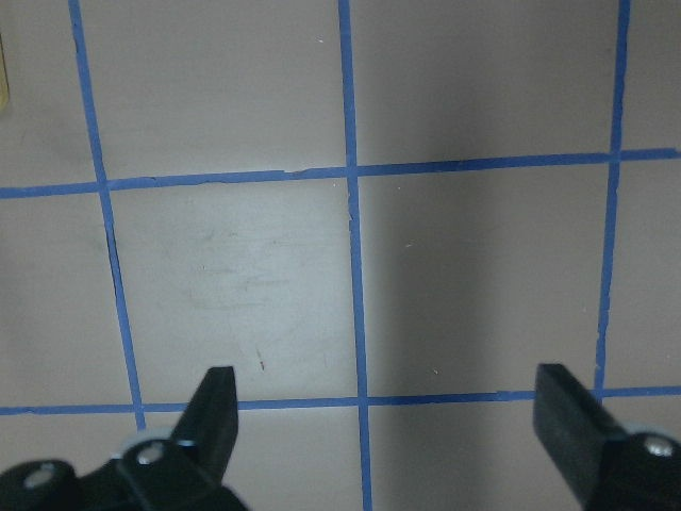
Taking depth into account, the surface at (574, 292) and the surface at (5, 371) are 59.2 centimetres apart.
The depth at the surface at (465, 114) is 45.1 centimetres.
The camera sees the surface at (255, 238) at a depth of 48.5 centimetres.
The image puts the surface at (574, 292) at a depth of 48.5 centimetres.
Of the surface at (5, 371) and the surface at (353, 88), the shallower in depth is the surface at (353, 88).
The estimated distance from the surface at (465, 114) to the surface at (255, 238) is 22.8 centimetres.
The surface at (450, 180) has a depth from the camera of 46.5 centimetres.
